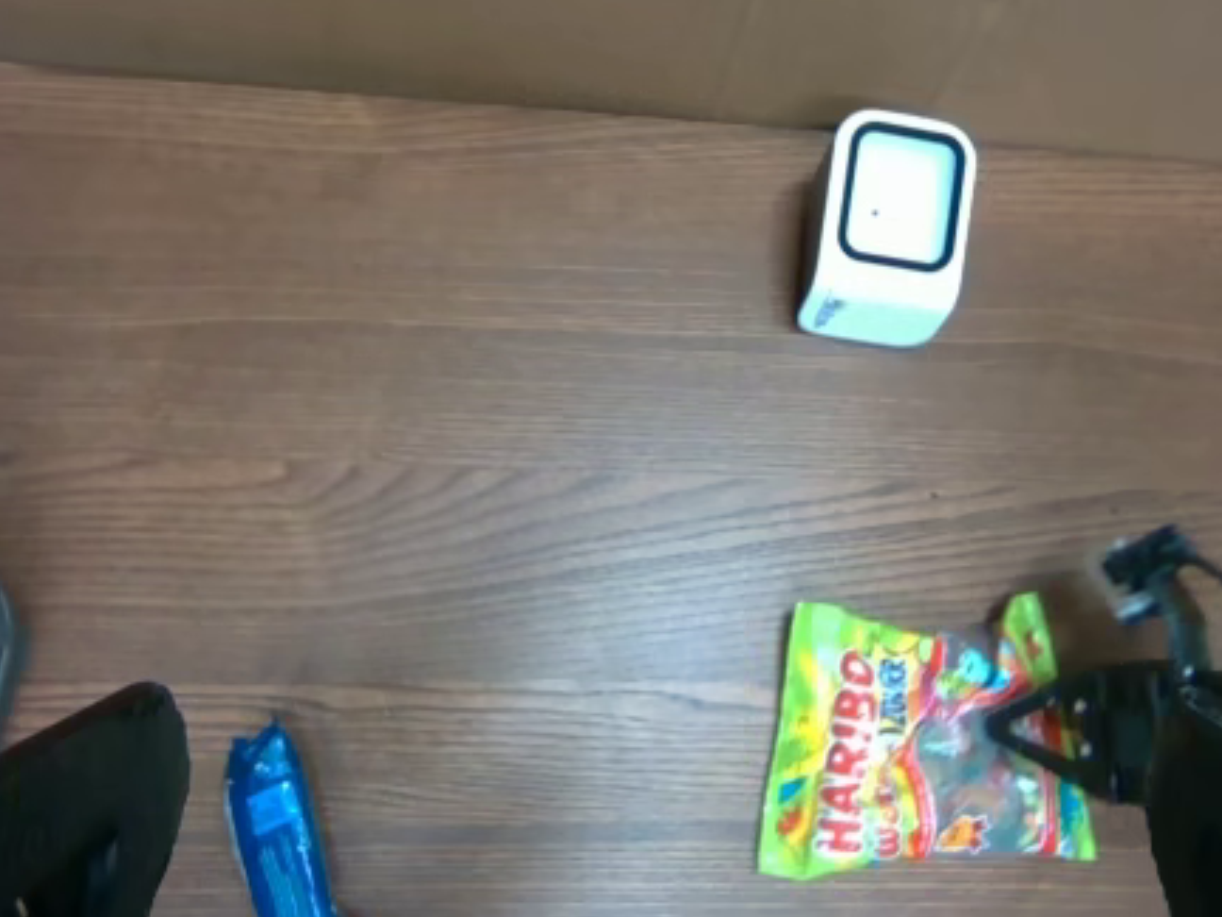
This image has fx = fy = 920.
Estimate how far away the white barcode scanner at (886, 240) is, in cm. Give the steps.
Real span ≈ 14.0 cm
Edge pixels: (872, 343), (904, 114)
Apparent span = √((904 − 872)² + (343 − 114)²) = 231 px
Depth = focal length × real span ÷ apparent span = 920 × 14.0 ÷ 231 = 55.8 cm
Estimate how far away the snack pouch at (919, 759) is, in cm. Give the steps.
Real span ≈ 12.0 cm
Edge pixels: (911, 633), (926, 856)
Apparent span = √((926 − 911)² + (856 − 633)²) = 224 px
Depth = focal length × real span ÷ apparent span = 920 × 12.0 ÷ 224 = 49.3 cm
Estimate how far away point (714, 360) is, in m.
0.583
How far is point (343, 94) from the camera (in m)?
0.606
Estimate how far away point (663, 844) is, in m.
0.488
